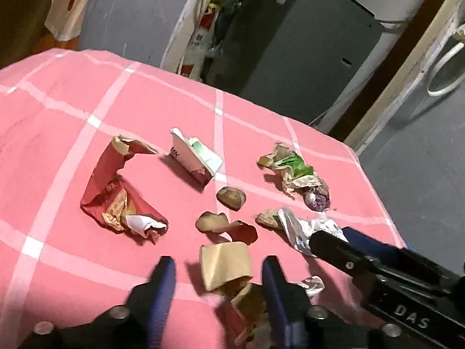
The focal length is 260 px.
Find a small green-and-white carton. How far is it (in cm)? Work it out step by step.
Position in the image: (194, 160)
Opposite edges: (170, 133), (215, 175)
Apparent size = √((215 - 170)² + (175 - 133)²) = 62 px
True size ≈ 4.1 cm
Distance from the camera = focal length · true size / apparent size = 260 · 4.1 / 62 = 17.2 cm
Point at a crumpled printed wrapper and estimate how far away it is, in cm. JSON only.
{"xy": [261, 323], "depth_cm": 10.6}
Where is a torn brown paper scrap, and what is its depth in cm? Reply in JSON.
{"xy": [227, 265], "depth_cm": 12.1}
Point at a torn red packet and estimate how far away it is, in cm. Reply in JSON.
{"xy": [117, 200], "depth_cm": 12.6}
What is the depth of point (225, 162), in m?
0.222
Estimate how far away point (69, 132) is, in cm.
14.6
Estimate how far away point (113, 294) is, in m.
0.106
